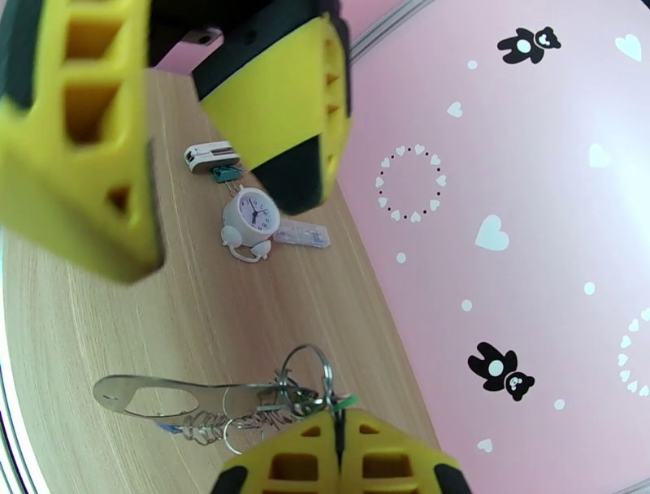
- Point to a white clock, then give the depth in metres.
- (252, 216), 0.526 metres
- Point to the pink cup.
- There isn't a pink cup in this view.
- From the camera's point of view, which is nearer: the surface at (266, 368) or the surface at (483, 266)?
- the surface at (266, 368)
